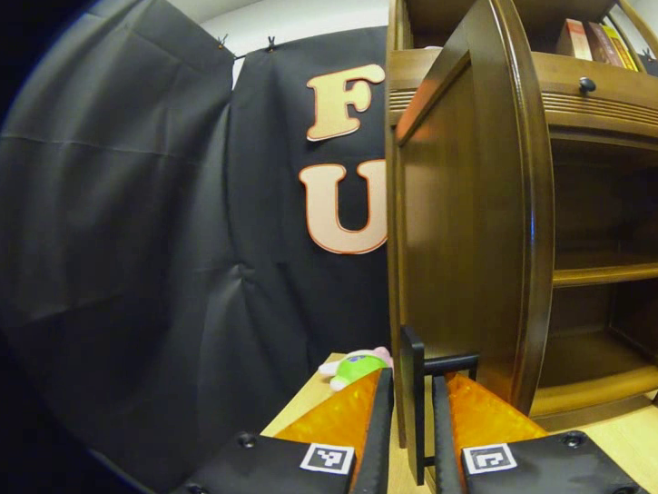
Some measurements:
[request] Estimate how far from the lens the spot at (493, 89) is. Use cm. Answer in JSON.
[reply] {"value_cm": 11.7}
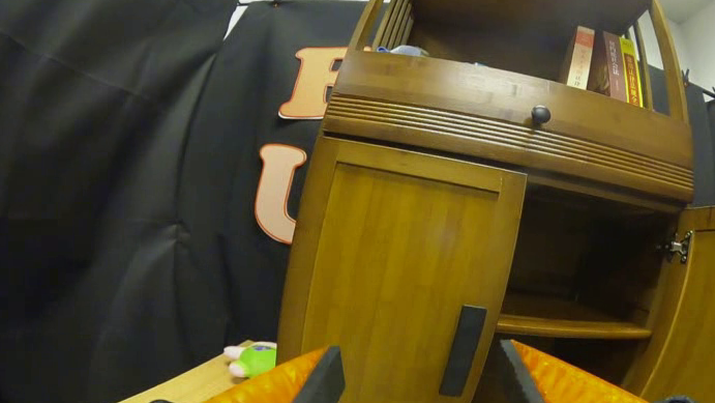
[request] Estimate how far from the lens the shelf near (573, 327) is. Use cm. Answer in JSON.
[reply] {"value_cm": 34.5}
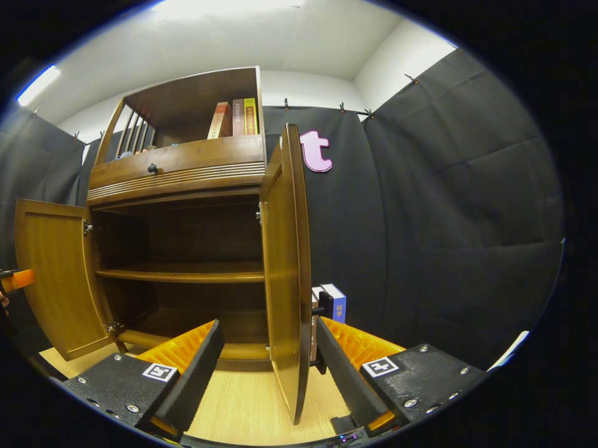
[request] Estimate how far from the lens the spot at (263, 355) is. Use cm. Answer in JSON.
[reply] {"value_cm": 44.5}
